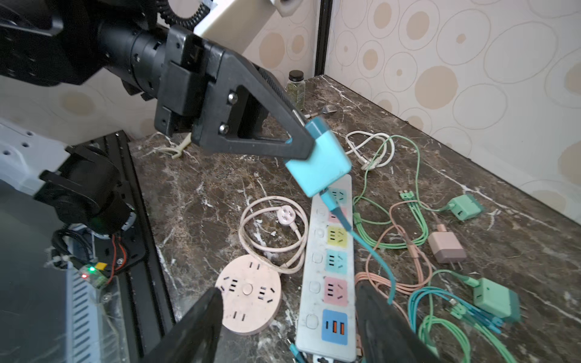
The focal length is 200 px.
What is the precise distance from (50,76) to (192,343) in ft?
0.714

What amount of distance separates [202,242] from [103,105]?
452mm

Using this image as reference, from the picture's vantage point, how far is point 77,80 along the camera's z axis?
0.165 metres

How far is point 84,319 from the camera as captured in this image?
0.980ft

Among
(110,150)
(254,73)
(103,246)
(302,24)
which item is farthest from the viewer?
(302,24)

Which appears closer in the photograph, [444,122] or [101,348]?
[101,348]

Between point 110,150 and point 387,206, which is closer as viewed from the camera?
point 387,206

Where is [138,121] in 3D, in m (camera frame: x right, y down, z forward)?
(-0.439, -0.156, 0.590)

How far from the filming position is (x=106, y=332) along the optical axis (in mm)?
289

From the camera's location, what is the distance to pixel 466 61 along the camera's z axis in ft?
1.590

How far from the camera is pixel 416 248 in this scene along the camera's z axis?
1.152 ft

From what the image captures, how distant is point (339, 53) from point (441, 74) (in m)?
0.359

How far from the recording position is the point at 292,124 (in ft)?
0.455

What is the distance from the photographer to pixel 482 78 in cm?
47.3

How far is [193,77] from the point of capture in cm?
12.7

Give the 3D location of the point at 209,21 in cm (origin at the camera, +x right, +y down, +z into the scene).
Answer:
(-5.5, -10.0, 13.8)

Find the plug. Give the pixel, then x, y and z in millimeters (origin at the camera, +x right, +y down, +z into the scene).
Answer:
(317, 163), at (20, -10, 149)

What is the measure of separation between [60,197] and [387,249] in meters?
0.511
